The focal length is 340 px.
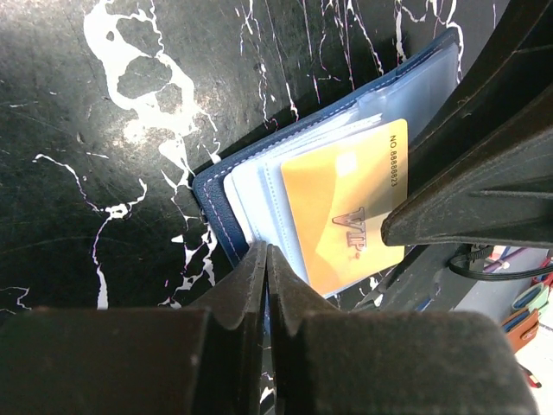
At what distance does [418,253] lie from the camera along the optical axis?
0.28 m

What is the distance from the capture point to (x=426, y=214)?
5.18 inches

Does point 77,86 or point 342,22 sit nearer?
point 77,86

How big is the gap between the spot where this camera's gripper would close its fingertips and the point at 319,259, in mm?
28

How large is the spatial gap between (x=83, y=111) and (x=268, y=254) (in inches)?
2.97

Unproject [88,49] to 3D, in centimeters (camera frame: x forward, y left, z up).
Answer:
(9.2, 5.0, 4.4)

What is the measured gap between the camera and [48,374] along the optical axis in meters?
0.03

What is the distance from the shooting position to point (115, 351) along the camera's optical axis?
31 mm

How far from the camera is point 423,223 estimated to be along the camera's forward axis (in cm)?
13.4

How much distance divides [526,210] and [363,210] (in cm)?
6.4

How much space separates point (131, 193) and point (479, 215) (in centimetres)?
13.2

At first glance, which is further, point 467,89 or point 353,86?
point 353,86

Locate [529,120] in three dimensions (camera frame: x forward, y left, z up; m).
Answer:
(0.112, -0.087, 0.030)

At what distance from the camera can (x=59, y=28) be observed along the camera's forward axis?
0.09 m

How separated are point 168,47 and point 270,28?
0.04m

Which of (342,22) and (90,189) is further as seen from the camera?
(342,22)

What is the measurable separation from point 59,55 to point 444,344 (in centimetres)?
10.7

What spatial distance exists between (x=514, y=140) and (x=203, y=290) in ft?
0.42

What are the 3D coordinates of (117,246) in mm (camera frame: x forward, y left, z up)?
(115, 52, -12)

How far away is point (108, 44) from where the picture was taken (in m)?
0.10

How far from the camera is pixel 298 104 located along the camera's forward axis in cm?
14.4

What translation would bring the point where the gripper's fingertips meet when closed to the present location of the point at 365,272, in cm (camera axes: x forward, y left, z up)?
(2.9, -5.2, -1.5)

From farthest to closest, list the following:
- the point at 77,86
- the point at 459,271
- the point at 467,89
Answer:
the point at 459,271, the point at 467,89, the point at 77,86

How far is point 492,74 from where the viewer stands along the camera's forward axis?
5.12 inches

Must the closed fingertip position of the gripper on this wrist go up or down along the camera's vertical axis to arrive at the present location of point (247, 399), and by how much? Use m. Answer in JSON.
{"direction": "down", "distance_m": 0.021}

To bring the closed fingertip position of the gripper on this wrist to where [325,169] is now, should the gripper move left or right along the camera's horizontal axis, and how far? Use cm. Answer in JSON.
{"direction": "right", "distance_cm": 2.4}

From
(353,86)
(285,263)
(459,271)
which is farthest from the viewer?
(459,271)
